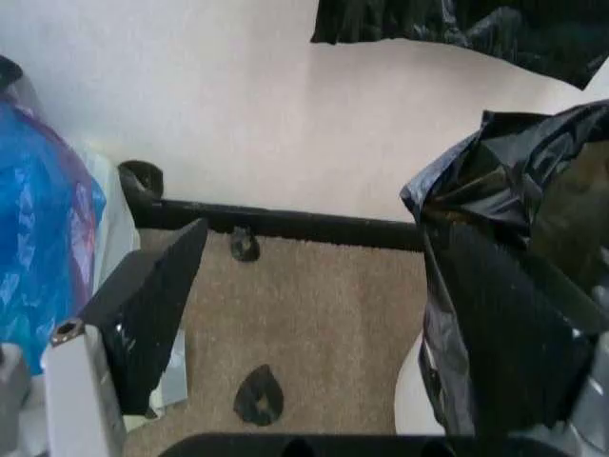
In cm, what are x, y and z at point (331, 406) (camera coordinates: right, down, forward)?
(4.1, 18.7, 43.6)

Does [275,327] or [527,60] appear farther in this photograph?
[275,327]

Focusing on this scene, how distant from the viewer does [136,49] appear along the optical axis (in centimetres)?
36.1

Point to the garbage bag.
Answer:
(495, 190)

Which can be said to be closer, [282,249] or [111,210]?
[111,210]

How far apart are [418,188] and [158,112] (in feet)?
1.10

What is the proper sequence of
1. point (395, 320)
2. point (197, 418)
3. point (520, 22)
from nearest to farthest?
point (520, 22) → point (197, 418) → point (395, 320)

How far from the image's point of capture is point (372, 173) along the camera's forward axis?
1.576ft

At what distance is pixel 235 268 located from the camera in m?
0.51

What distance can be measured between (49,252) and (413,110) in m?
0.43

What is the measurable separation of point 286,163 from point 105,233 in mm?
248

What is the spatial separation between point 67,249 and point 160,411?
186 millimetres

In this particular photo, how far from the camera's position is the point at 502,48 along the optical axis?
0.33m

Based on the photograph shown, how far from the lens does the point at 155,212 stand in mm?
510

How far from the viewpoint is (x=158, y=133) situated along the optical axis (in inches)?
17.04

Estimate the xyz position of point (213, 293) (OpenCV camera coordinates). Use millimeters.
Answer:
(-140, 76, 488)

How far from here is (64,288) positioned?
0.30 metres

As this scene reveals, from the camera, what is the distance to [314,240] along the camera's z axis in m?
0.56
